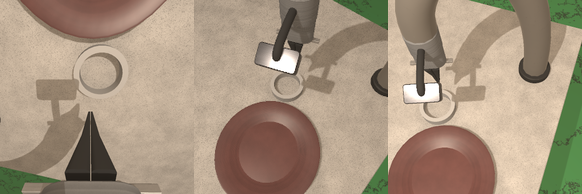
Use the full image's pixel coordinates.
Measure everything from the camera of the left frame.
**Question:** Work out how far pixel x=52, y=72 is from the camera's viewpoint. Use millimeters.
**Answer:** 226 mm

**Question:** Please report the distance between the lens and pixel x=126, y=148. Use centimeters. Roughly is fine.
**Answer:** 35 cm

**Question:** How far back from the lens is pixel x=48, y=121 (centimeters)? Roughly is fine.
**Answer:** 28 cm

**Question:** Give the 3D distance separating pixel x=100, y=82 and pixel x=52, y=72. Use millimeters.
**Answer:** 97 mm

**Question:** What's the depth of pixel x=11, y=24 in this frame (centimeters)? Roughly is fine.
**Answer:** 18 cm

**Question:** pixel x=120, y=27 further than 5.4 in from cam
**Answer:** yes

